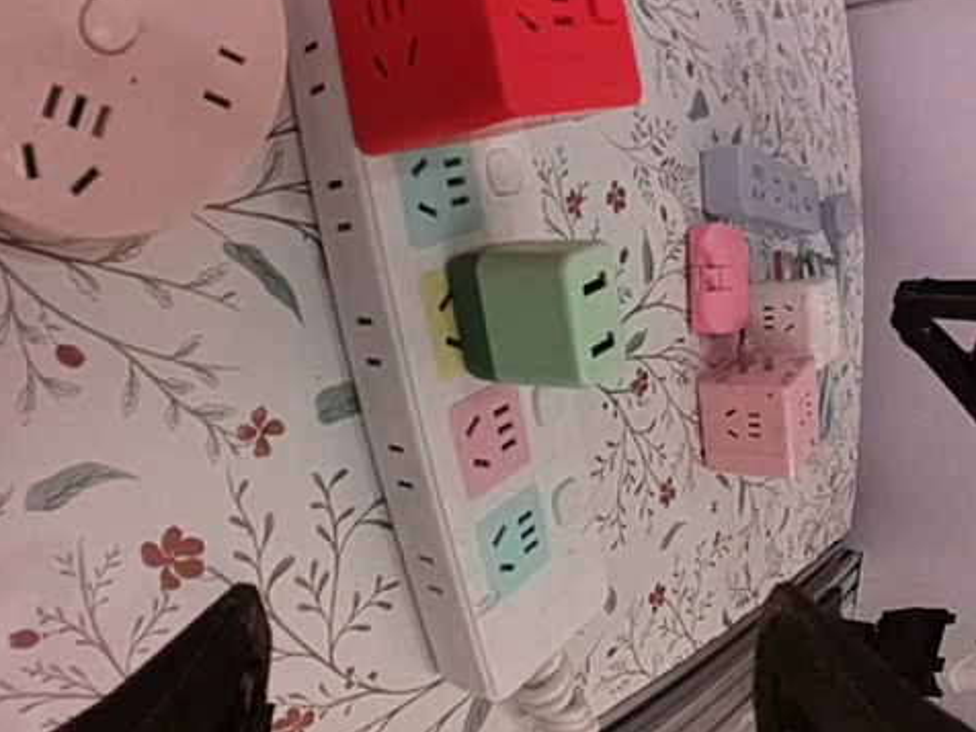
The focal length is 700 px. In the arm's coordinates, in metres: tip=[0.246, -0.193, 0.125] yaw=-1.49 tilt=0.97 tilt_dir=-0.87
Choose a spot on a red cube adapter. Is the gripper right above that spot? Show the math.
Red cube adapter: pixel (480, 13)
Going straight down, the gripper lands at: (172, 476)
Error right in the picture ≈ 0.032 m
Error up in the picture ≈ 0.114 m
Picture right, in the arm's axes = (cos(yaw), sin(yaw)) = (cos(-1.49), sin(-1.49)) = (0.081, -0.997)
Picture up, in the arm's axes = (-sin(yaw), cos(yaw)) = (0.997, 0.081)
Move = error right * picture right + error up * picture up = 0.032 * (0.081, -0.997) + 0.114 * (0.997, 0.081) = (0.116, -0.023) m
New position = tip + move = (0.246, -0.193) + (0.116, -0.023) = (0.362, -0.216) m
Distance to move = sqrt(0.116^2 + (-0.023)^2) = 0.118 m
Lined up (within 0.02 m)? 0.118 >= 0.02, so no
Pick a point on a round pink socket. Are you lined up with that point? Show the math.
Round pink socket: pixel (97, 23)
Going straight down, the gripper lands at: (172, 476)
Error right in the picture ≈ -0.036 m
Error up in the picture ≈ 0.111 m
Picture right, in the arm's axes = (cos(yaw), sin(yaw)) = (cos(-1.49), sin(-1.49)) = (0.081, -0.997)
Picture up, in the arm's axes = (-sin(yaw), cos(yaw)) = (0.997, 0.081)
Move = error right * picture right + error up * picture up = -0.036 * (0.081, -0.997) + 0.111 * (0.997, 0.081) = (0.108, 0.045) m
New position = tip + move = (0.246, -0.193) + (0.108, 0.045) = (0.354, -0.148) m
Distance to move = sqrt(0.108^2 + 0.045^2) = 0.117 m
Lined up (within 0.02 m)? 0.117 >= 0.02, so no
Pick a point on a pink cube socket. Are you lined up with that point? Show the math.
Pink cube socket: pixel (757, 407)
Going straight down, the gripper lands at: (172, 476)
Error right in the picture ≈ 0.308 m
Error up in the picture ≈ -0.006 m, after correcting for the viewing angle (in raw pixels, the point is above the landing spot)
Picture right, in the arm's axes = (cos(yaw), sin(yaw)) = (cos(-1.49), sin(-1.49)) = (0.081, -0.997)
Picture up, in the arm's axes = (-sin(yaw), cos(yaw)) = (0.997, 0.081)
Move = error right * picture right + error up * picture up = 0.308 * (0.081, -0.997) + (-0.006) * (0.997, 0.081) = (0.019, -0.308) m
New position = tip + move = (0.246, -0.193) + (0.019, -0.308) = (0.265, -0.501) m
Distance to move = sqrt(0.019^2 + (-0.308)^2) = 0.309 m
Lined up (within 0.02 m)? 0.309 >= 0.02, so no
